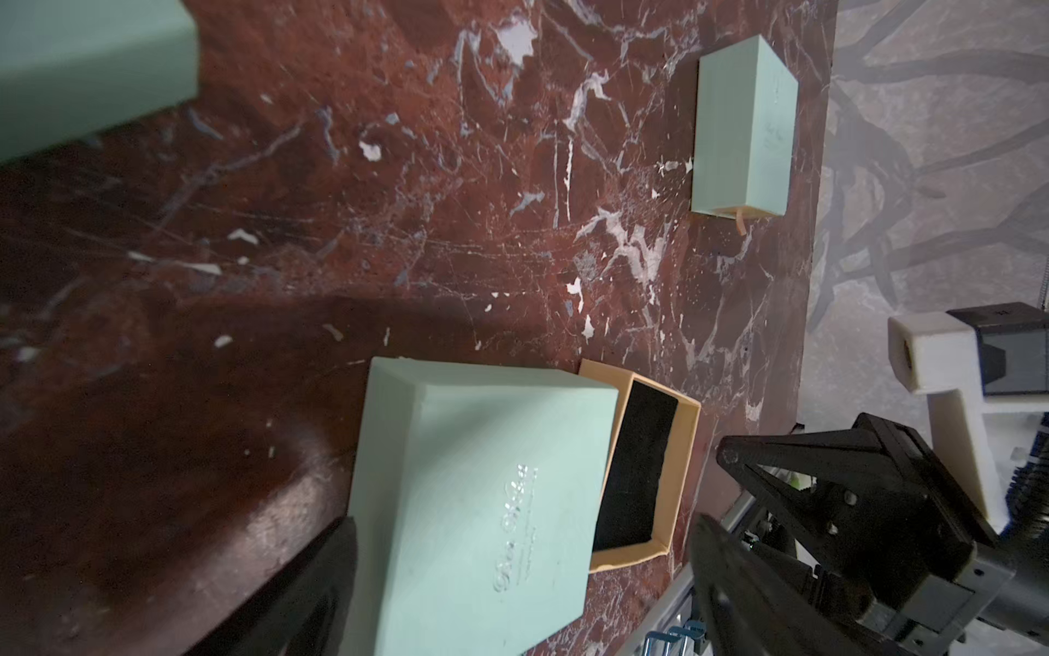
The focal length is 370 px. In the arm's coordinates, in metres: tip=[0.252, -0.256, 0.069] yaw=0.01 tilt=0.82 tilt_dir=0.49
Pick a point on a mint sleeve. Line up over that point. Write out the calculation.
Mint sleeve: at (483, 500)
Going straight down, the gripper lands at: (475, 500)
Offset right in the image ≈ 0.003 m
Offset up in the image ≈ -0.001 m
Image right, in the arm's axes = (cos(yaw), sin(yaw)) = (cos(0.01), sin(0.01)) = (1.000, 0.010)
Image up, in the arm's axes = (-sin(yaw), cos(yaw)) = (-0.010, 1.000)
Move = offset right × image right + offset up × image up = 0.003 × (1.000, 0.010) + (-0.001) × (-0.010, 1.000) = (0.003, -0.001) m
Goal = tip + move = (0.252, -0.256) + (0.003, -0.001) = (0.255, -0.257) m
Distance to move = √(0.003² + (-0.001)²) = 0.003 m
Lined up to begin with (within 0.02 m)? 0.003 < 0.02, so yes
